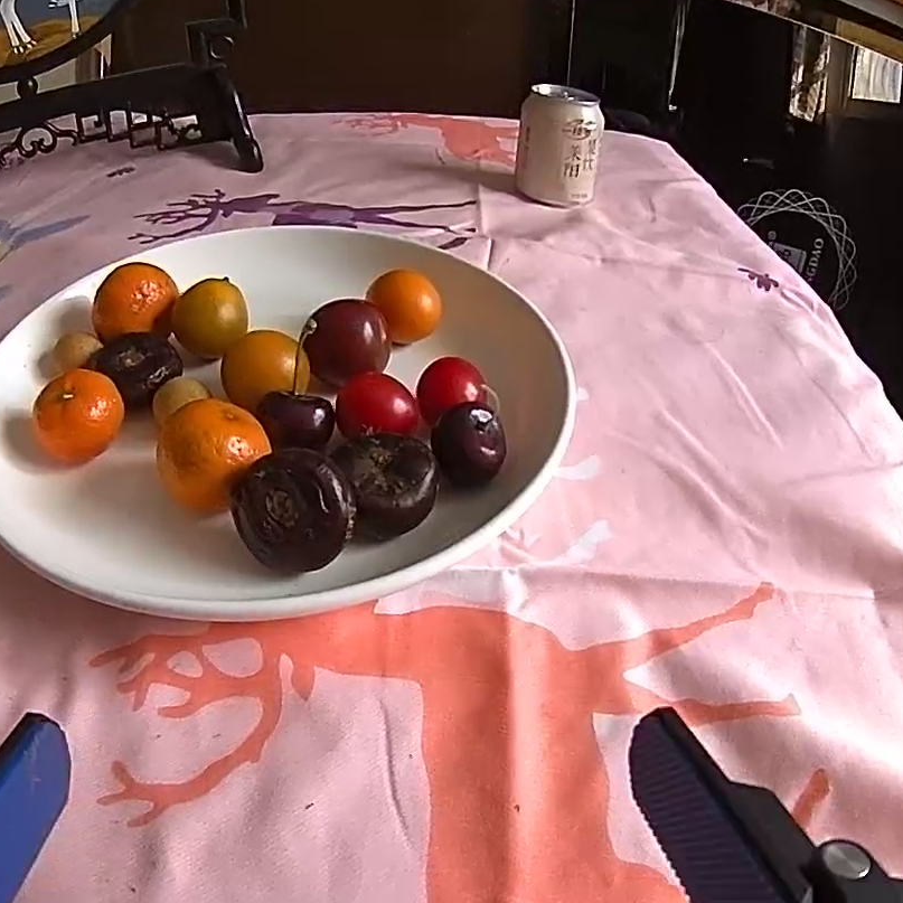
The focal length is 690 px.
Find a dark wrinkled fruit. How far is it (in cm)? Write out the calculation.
Pixel: (292, 507)
Endpoints: (260, 459), (329, 563)
Span in the image = √((329 - 260)² + (563 - 459)²) = 125 px
True span ≈ 4.0 cm
Distance = focal length × true span / span in the image = 690 × 4.0 / 125 = 22.1 cm
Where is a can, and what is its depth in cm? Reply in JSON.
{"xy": [560, 119], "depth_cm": 42.4}
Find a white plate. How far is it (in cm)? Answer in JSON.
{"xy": [99, 527], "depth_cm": 24.5}
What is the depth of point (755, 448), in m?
0.276
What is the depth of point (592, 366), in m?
0.322
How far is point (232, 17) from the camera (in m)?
0.481
